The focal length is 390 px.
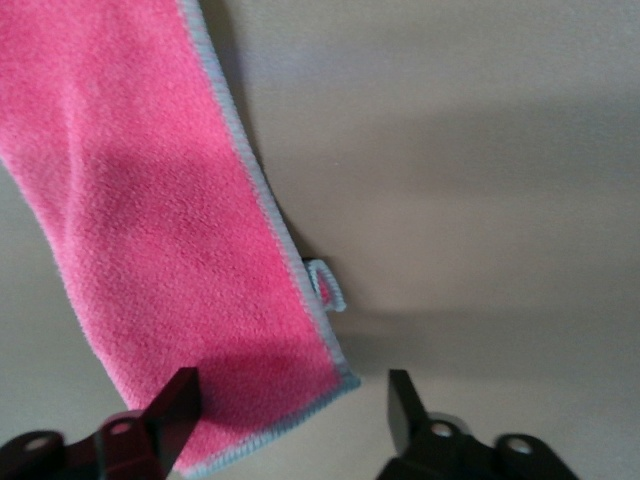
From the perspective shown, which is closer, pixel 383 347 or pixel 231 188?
pixel 231 188

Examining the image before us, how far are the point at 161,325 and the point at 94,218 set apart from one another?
0.049m

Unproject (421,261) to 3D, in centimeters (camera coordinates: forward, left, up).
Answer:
(16.1, -4.1, -0.8)

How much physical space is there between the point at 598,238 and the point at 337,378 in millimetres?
113

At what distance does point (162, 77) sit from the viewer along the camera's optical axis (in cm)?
14.1

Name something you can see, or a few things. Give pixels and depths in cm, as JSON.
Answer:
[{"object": "towel", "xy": [159, 230], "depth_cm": 15.4}]

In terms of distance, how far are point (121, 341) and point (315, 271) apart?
8.3 cm

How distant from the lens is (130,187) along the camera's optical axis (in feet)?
0.486

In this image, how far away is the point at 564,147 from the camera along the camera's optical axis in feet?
0.447

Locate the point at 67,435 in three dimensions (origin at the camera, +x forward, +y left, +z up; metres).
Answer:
(0.248, 0.165, -0.125)

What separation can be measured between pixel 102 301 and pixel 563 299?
0.609ft

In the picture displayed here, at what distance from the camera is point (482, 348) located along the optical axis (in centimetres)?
17.0

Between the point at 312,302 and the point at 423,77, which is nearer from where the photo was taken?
the point at 423,77

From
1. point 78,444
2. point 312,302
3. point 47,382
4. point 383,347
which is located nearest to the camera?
point 78,444

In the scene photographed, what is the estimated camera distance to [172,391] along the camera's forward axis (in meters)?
0.133

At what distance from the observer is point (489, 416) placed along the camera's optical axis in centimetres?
18.3

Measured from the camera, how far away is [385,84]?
0.139m

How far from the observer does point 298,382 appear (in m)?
0.151
